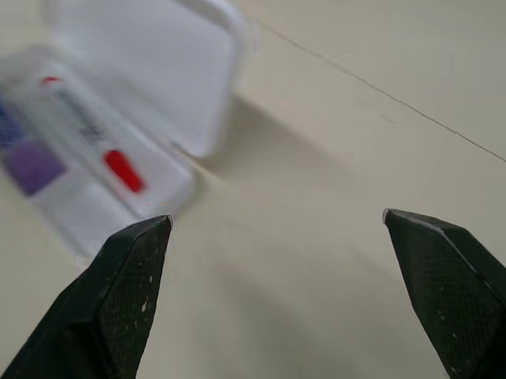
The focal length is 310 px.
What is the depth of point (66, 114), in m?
0.247
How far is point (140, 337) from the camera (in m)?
0.073
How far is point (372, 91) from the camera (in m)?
0.284
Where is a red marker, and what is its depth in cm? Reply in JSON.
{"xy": [90, 130], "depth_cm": 23.8}
